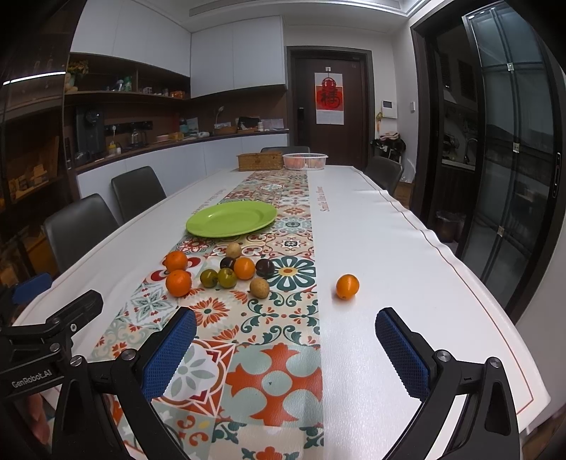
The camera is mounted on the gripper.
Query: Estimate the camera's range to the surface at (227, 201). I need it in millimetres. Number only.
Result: 691
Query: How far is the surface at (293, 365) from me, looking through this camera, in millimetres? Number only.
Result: 194
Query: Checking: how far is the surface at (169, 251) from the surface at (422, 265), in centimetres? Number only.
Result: 49.1
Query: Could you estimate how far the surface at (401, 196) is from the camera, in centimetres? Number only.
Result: 188.6
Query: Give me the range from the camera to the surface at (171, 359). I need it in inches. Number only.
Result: 3.0
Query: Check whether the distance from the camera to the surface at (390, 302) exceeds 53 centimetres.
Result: no
